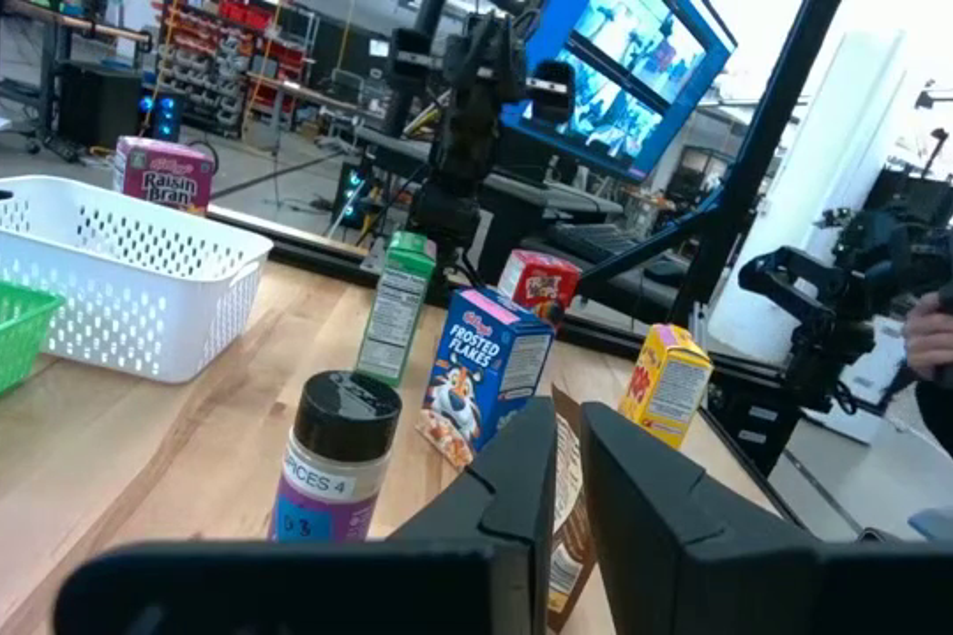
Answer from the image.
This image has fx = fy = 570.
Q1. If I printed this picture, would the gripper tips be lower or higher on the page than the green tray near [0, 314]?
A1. lower

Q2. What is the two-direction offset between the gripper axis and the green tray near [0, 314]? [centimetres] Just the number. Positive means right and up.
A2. [-32.2, -5.7]

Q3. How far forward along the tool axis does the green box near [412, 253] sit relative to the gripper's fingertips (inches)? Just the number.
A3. 13.8

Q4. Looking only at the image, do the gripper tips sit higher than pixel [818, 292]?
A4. no

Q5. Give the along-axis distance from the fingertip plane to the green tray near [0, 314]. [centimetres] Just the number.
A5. 22.3

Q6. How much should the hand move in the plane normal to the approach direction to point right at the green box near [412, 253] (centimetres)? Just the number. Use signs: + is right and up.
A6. [-9.5, -4.9]

